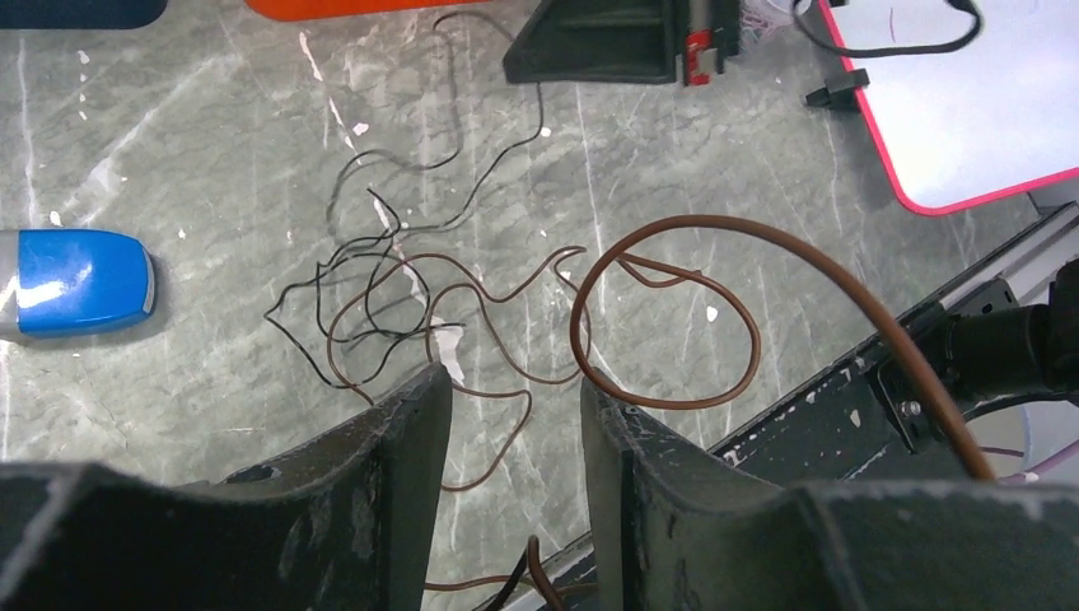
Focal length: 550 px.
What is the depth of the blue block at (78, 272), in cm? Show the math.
Real size ≈ 4.4 cm
Opposite edges: (78, 229), (78, 335)
Apparent size = 335 − 229 = 106 px
Distance = focal length × real size ÷ apparent size = 550 × 4.4 ÷ 106 = 22.8 cm
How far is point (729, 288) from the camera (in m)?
0.374
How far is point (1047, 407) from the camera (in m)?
0.469
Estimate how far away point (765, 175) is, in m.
0.411
